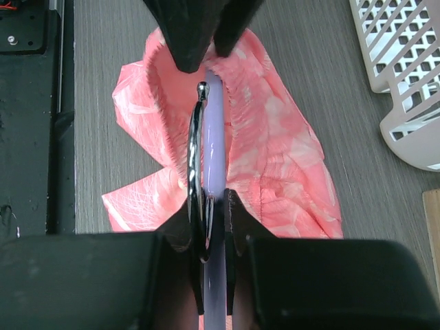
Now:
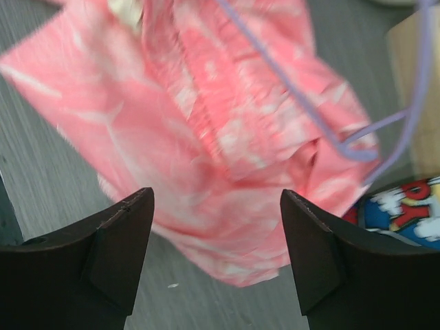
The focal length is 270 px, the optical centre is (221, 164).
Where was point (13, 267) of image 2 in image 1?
on the gripper
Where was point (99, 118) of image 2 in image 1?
hidden
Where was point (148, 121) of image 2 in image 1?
hidden
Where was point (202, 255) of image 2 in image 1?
out of view
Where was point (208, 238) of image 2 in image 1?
out of view
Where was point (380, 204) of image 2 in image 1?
out of view
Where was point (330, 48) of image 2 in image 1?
[361, 202]
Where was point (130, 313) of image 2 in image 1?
on the gripper
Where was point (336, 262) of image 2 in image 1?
on the gripper
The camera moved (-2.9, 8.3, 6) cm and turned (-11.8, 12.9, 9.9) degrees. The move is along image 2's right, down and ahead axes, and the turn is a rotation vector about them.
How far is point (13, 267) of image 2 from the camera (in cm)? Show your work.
Same point in image 1: it moves with the camera, so can't triangulate
Depth by eye ≈ 5.1 cm
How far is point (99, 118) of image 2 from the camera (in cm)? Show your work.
Same point in image 1: hidden, so can't triangulate
Depth by eye ≈ 20.2 cm
